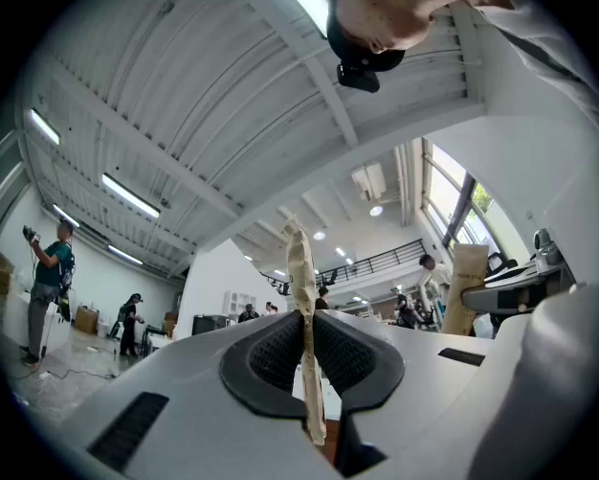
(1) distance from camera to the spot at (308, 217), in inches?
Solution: 280.8 in
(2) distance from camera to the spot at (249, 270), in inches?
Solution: 186.5 in
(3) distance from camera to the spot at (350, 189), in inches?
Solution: 221.1 in
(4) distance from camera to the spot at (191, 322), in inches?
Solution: 84.4 in
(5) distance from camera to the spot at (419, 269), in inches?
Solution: 188.2 in
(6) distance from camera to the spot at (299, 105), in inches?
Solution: 43.2 in
